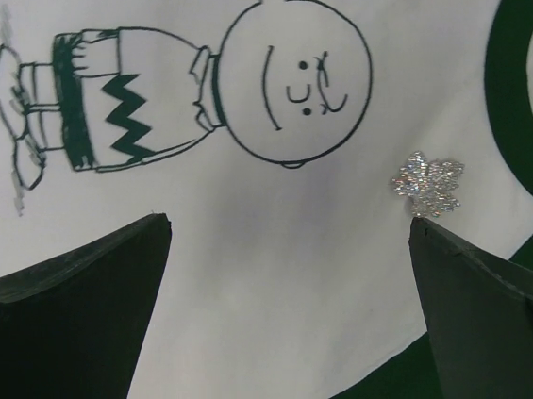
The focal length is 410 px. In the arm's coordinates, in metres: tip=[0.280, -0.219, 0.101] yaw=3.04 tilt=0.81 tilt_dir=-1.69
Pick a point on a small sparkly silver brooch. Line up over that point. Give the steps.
Small sparkly silver brooch: pixel (425, 182)
Spot straight below the gripper: (291, 195)
Error right in the image ≈ 0.080 m
Error up in the image ≈ 0.008 m
Image right, in the arm's axes = (cos(yaw), sin(yaw)) = (cos(3.04), sin(3.04)) = (-0.995, 0.101)
Image up, in the arm's axes = (-sin(yaw), cos(yaw)) = (-0.101, -0.995)
Move = error right * image right + error up * image up = 0.080 * (-0.995, 0.101) + 0.008 * (-0.101, -0.995) = (-0.080, 0.000) m
Goal = tip + move = (0.280, -0.219) + (-0.080, 0.000) = (0.200, -0.219) m
Length of the move = sqrt((-0.080)^2 + 0.000^2) = 0.080 m
Lined up already (within 0.02 m)? 0.080 >= 0.02, so no
